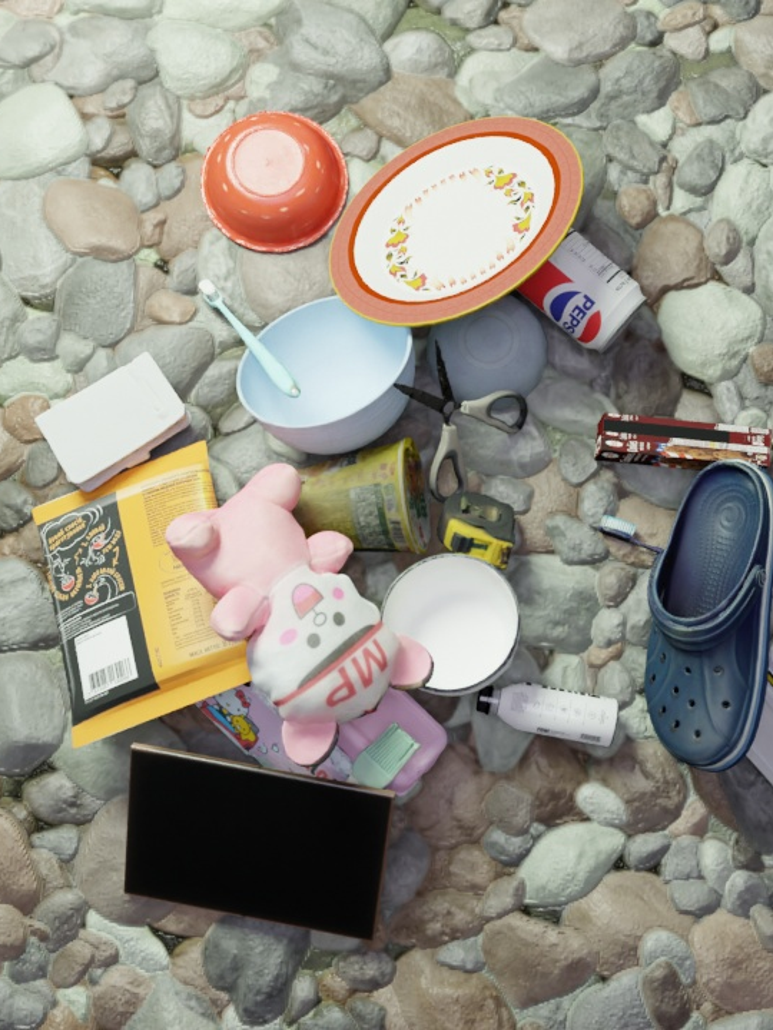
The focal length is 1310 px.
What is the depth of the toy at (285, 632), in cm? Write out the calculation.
Endpoints: (178, 517), (321, 760)
Physical span ≈ 21.6 cm
Span in the image = √((321 − 178)² + (760 − 517)²) = 282 px
Depth = focal length × physical span ÷ span in the image = 1310 × 21.6 ÷ 282 = 100.3 cm
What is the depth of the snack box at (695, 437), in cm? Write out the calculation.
Endpoints: (596, 436), (772, 451)
Physical span ≈ 15.1 cm
Span in the image = √((772 − 596)² + (451 − 436)²) = 177 px
Depth = focal length × physical span ÷ span in the image = 1310 × 15.1 ÷ 177 = 111.8 cm
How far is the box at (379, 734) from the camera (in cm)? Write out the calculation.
Endpoints: (202, 700), (441, 755)
Physical span ≈ 20.3 cm
Span in the image = √((441 − 202)² + (755 − 700)²) = 245 px
Depth = focal length × physical span ÷ span in the image = 1310 × 20.3 ÷ 245 = 108.5 cm
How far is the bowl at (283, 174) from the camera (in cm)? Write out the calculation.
Endpoints: (201, 182), (348, 182)
Physical span ≈ 12.7 cm
Span in the image = 348 − 201 = 147 px
Depth = focal length × physical span ÷ span in the image = 1310 × 12.7 ÷ 147 = 113.2 cm
